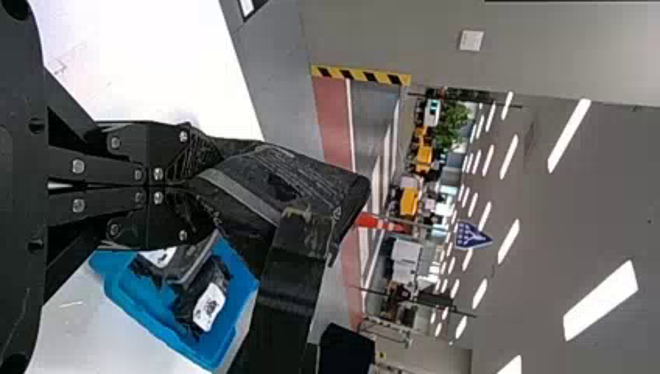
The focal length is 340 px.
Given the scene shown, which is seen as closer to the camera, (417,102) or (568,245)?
(568,245)

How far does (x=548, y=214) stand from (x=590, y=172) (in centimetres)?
85.3

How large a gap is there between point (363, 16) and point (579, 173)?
3.187m

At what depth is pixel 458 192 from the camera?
7.076 meters

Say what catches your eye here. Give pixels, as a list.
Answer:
- black packet (318, 192)

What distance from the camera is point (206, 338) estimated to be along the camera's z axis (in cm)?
57.7

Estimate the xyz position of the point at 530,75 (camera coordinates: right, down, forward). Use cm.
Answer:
(128.6, -71.1, 215.3)

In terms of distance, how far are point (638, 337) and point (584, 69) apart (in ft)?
6.892

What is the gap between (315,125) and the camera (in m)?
3.041

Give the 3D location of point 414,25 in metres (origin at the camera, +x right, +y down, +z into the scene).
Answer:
(0.547, -1.039, 2.175)

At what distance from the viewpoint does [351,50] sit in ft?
8.006

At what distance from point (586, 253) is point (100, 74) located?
4.221m

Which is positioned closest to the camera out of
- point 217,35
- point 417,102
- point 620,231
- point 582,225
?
point 217,35

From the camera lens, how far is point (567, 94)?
215.7cm

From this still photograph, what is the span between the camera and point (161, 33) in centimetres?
42.8

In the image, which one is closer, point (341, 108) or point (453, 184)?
point (341, 108)

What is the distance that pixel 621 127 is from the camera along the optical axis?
10.651 ft

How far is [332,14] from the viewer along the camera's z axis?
2304 mm
